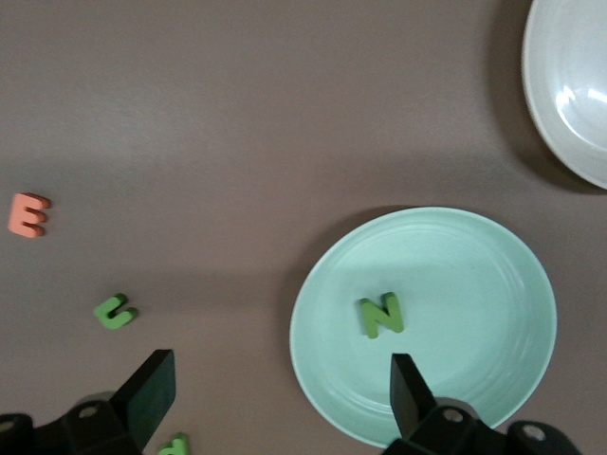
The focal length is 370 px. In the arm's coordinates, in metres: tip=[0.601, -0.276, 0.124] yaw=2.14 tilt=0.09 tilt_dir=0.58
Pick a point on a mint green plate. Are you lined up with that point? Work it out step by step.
Mint green plate: at (474, 274)
Where the gripper would land: (293, 280)
Offset right in the picture ≈ 0.141 m
Offset up in the picture ≈ 0.003 m
Picture right, in the arm's axes = (cos(yaw), sin(yaw)) = (cos(2.14), sin(2.14)) = (-0.539, 0.842)
Picture up, in the arm's axes = (-sin(yaw), cos(yaw)) = (-0.842, -0.539)
Move = offset right * picture right + offset up * picture up = 0.141 * (-0.539, 0.842) + 0.003 * (-0.842, -0.539) = (-0.079, 0.117) m
Goal = tip + move = (0.601, -0.276) + (-0.079, 0.117) = (0.522, -0.159) m
Distance to move = sqrt((-0.079)^2 + 0.117^2) = 0.141 m
Lined up (within 0.02 m)? 0.141 >= 0.02, so no
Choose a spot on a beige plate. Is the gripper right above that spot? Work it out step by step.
Beige plate: at (570, 84)
Where the gripper would land: (293, 280)
Offset right in the picture ≈ 0.198 m
Offset up in the picture ≈ 0.141 m
Picture right, in the arm's axes = (cos(yaw), sin(yaw)) = (cos(2.14), sin(2.14)) = (-0.539, 0.842)
Picture up, in the arm's axes = (-sin(yaw), cos(yaw)) = (-0.842, -0.539)
Move = offset right * picture right + offset up * picture up = 0.198 * (-0.539, 0.842) + 0.141 * (-0.842, -0.539) = (-0.225, 0.091) m
Goal = tip + move = (0.601, -0.276) + (-0.225, 0.091) = (0.376, -0.185) m
Distance to move = sqrt((-0.225)^2 + 0.091^2) = 0.243 m
Lined up (within 0.02 m)? 0.243 >= 0.02, so no
